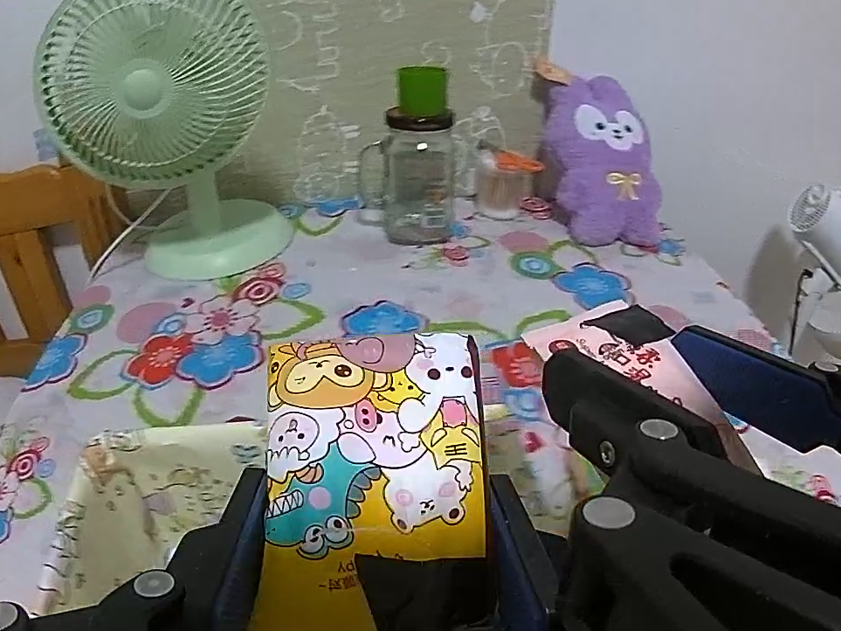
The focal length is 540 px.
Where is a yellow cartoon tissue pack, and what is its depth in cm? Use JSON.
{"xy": [377, 572], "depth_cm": 9.1}
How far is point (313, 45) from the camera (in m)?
0.566
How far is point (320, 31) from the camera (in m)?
0.556
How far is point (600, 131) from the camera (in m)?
0.546
